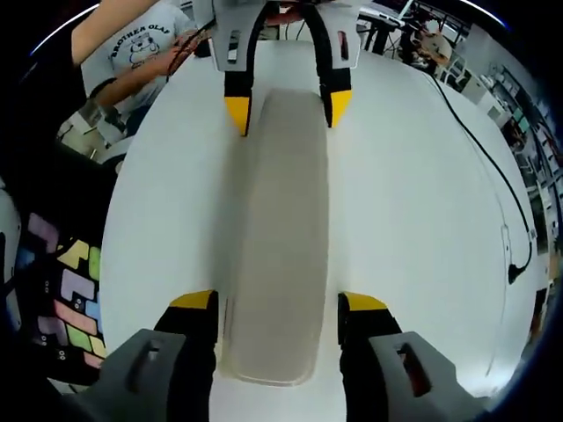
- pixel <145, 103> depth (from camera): 0.411m
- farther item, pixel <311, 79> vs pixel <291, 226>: Pixel <311, 79>
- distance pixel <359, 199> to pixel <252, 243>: 0.097m
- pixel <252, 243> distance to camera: 0.101m
